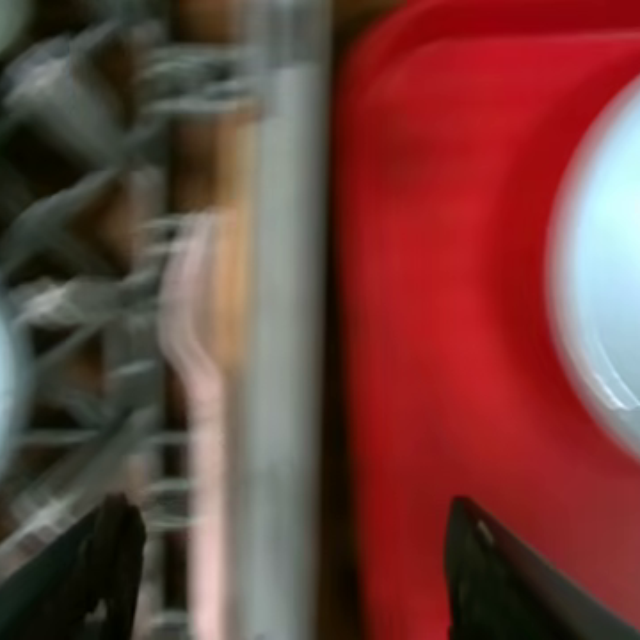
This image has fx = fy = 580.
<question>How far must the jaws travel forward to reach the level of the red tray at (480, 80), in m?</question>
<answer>Roughly 0.178m</answer>
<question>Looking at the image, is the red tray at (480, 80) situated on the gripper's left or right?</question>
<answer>Right</answer>
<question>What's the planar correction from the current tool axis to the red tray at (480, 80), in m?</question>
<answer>0.075m right, 0.058m up</answer>
